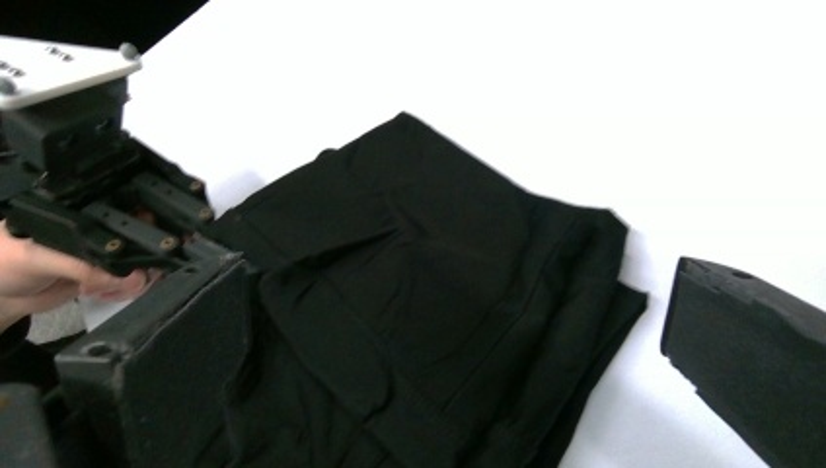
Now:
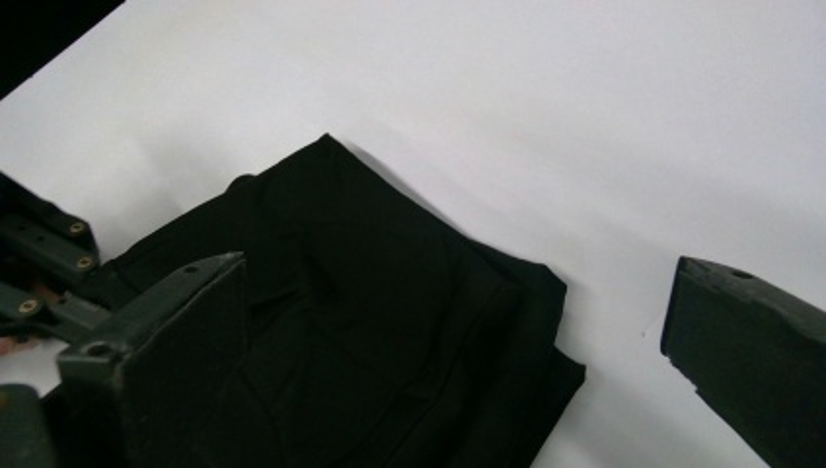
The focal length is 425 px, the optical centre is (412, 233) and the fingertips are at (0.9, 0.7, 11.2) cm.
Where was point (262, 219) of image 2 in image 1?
[352, 180]
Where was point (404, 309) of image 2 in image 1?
[484, 248]
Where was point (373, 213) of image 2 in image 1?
[449, 175]
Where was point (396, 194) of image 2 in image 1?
[469, 159]
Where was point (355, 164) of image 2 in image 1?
[432, 136]
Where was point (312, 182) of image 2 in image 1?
[393, 151]
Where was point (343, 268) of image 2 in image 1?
[426, 219]
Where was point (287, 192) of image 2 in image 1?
[372, 159]
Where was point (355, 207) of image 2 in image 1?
[433, 171]
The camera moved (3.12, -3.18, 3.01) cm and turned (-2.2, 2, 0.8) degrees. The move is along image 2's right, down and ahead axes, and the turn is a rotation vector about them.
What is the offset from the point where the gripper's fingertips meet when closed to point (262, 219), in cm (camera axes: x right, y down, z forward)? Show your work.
In image 1: (352, 180)
Lens distortion: small
Corrected for the turn = (352, 180) rotated by (2.2, -2, -0.8) degrees = (336, 164)
Disparity in x = 336 − 262 = 74 px
Pixels from centre = 336 − 412 = -76 px
Depth = (focal length × move right − pixels from centre × move ahead) ÷ disparity = (425 × 3.12 − (-76) × 3.01) ÷ 74 = (1326 − (-228.76)) ÷ 74 = 1554.76 ÷ 74 = 21.0 cm
Right of the camera = (x − centre x) × depth ÷ focal length = (262 − 412) × 21.0 ÷ 425 = -7.4 cm
Down from the camera = (y − centre y) × depth ÷ focal length = (219 − 233) × 21.0 ÷ 425 = -0.7 cm
From the fingertips = (right, down, depth) − fingertips = (-7.4, -0.7, 21.0) − (0.9, 0.7, 11.2) = (-8.3, -1.4, 9.8) cm
Between the fingers? no
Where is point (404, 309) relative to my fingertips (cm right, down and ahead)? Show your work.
In image 1: (484, 248)
Lens distortion: small
Corrected for the turn = (484, 248) rotated by (2.2, -2, -0.8) degrees = (469, 231)
Disparity in y = 231 − 309 = -78 px
Pixels from centre = 231 − 233 = -2 px
Depth = (focal length × move down − pixels from centre × move ahead) ÷ disparity = (425 × (-3.18) − (-2) × 3.01) ÷ (-78) = (-1351.5 − (-6.02)) ÷ (-78) = -1345.48 ÷ (-78) = 17.2 cm
Right of the camera = (x − centre x) × depth ÷ focal length = (404 − 412) × 17.2 ÷ 425 = -0.3 cm
Down from the camera = (y − centre y) × depth ÷ focal length = (309 − 233) × 17.2 ÷ 425 = 3.1 cm
From the fingertips = (right, down, depth) − fingertips = (-0.3, 3.1, 17.2) − (0.9, 0.7, 11.2) = (-1.2, 2.4, 6.0) cm
Between the fingers? no
